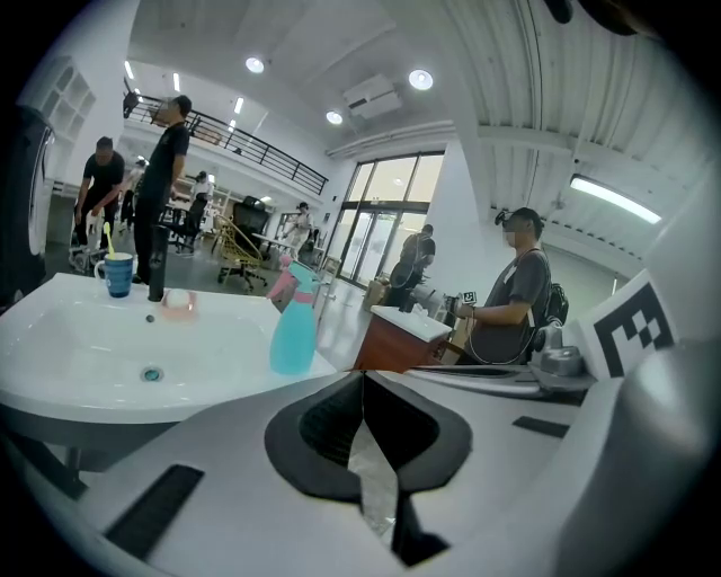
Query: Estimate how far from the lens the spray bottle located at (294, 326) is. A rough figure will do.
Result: 0.3 metres
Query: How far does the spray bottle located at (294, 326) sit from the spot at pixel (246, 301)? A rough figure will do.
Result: 0.3 metres
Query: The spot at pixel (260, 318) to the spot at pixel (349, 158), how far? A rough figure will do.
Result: 6.8 metres
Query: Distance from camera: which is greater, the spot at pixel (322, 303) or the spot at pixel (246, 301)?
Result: The spot at pixel (322, 303)
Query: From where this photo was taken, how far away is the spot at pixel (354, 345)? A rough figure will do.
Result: 1.6 metres
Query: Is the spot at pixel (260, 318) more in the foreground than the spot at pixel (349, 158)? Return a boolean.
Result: True
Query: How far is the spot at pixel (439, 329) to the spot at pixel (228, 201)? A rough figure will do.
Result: 6.0 metres
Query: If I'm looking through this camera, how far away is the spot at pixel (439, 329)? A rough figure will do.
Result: 1.1 metres
